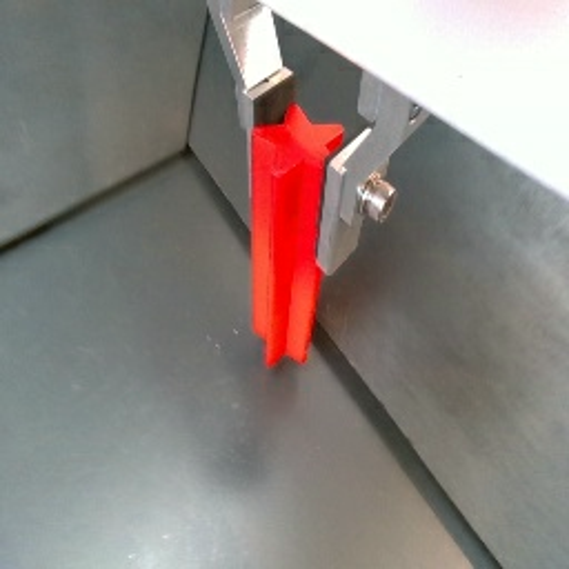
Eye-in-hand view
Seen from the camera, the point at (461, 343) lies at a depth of 17.5 centimetres.
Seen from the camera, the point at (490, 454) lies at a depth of 16.5 centimetres.
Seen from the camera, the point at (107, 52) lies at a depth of 25.4 centimetres.
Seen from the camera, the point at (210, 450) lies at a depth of 18.7 centimetres.
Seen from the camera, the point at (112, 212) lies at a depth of 26.2 centimetres.
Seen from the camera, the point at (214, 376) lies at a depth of 20.6 centimetres.
